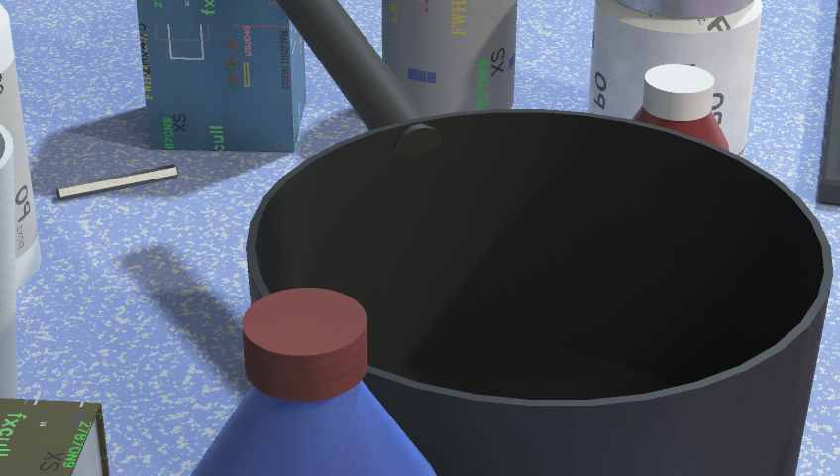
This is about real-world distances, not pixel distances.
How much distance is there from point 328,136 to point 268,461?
0.502 meters

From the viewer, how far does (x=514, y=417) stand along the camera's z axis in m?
0.474

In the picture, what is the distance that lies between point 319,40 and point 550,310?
0.150m

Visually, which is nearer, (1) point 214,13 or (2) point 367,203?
(2) point 367,203

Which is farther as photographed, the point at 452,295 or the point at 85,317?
the point at 85,317

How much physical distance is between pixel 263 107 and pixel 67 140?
112 mm

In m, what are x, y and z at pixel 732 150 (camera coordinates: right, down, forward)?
(0.160, -0.045, 0.829)

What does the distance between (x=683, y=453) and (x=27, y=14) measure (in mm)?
662

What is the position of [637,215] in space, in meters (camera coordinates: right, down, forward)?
(0.087, -0.009, 0.648)

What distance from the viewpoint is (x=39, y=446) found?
1.913 feet

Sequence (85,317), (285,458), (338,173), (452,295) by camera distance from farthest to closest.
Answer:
(85,317) > (452,295) > (338,173) > (285,458)

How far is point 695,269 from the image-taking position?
640 mm

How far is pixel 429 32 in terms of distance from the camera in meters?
0.847

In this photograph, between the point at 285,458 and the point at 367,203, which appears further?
the point at 367,203

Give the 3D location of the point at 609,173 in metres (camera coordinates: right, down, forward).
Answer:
(0.076, -0.026, 0.645)

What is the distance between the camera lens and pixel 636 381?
67.3 centimetres

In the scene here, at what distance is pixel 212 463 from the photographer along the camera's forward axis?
1.321ft

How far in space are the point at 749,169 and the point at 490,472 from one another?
0.181 m

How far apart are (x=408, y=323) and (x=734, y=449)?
7.97 inches

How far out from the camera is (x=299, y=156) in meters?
0.857

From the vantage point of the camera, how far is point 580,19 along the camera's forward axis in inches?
40.22

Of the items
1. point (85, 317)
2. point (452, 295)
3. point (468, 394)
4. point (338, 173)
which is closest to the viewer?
point (468, 394)

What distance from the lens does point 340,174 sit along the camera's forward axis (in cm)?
61.9
